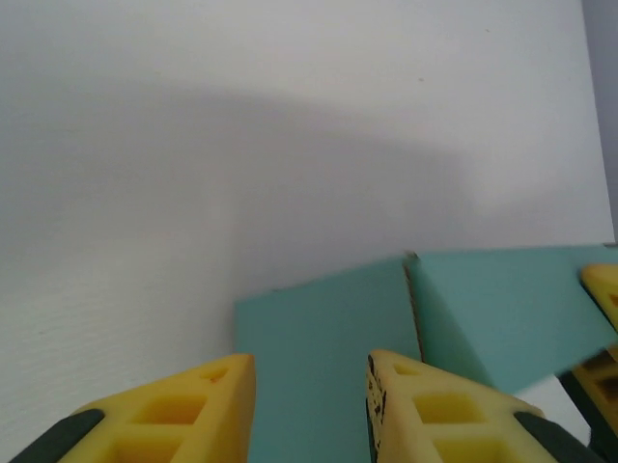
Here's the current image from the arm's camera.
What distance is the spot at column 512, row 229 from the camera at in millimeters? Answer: ~366 mm.
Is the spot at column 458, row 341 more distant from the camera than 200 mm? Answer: No.
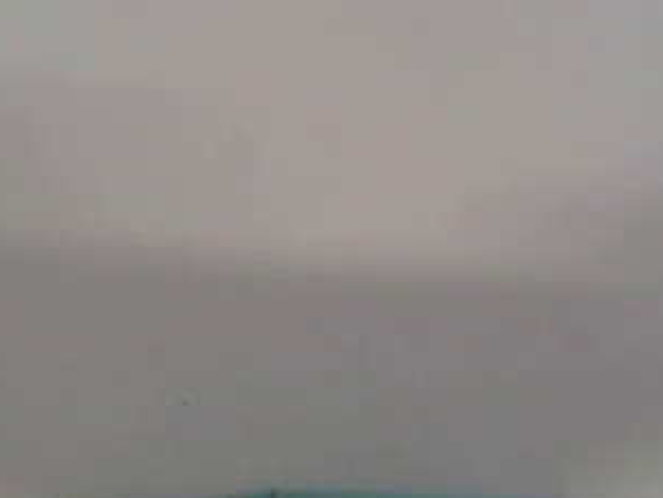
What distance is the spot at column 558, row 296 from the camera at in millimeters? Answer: ~275 mm.
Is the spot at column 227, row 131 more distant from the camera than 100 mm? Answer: Yes.
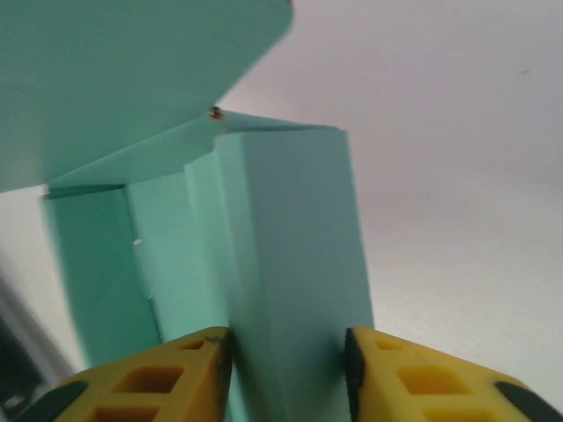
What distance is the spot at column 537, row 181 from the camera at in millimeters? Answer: ~218 mm.
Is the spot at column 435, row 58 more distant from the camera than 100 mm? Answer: Yes.
